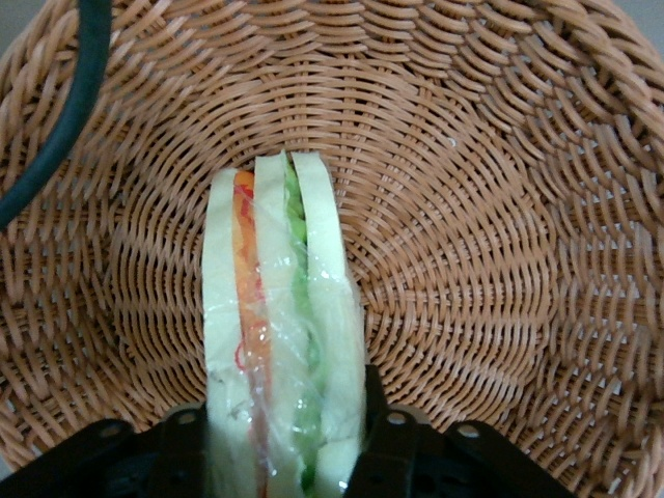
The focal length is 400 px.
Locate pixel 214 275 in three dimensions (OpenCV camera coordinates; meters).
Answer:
(-0.039, 0.007, 0.129)

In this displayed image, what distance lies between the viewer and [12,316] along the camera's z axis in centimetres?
16.9

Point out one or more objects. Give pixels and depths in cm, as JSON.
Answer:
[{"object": "basket weave", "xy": [467, 209], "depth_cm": 17.7}, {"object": "sandwich", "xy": [280, 312], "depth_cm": 12.4}]

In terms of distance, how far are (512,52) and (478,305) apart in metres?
0.104

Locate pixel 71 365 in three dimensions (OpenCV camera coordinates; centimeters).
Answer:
(-12.3, 5.2, 18.7)

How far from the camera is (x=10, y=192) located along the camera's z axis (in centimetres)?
12.6

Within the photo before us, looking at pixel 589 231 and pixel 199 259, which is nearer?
pixel 589 231

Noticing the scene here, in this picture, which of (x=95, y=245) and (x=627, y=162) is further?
(x=95, y=245)

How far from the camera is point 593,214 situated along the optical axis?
16.1 cm

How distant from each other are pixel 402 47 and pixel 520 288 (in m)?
0.116

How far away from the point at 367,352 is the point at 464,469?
0.315 feet

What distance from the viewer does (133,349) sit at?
0.660 ft

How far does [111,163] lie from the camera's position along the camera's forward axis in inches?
7.09

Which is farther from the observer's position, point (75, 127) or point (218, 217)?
point (218, 217)

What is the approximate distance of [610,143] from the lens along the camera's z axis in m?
0.142

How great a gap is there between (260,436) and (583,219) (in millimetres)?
150

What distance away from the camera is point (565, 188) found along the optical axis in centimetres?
16.7

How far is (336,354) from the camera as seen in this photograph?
12.5cm
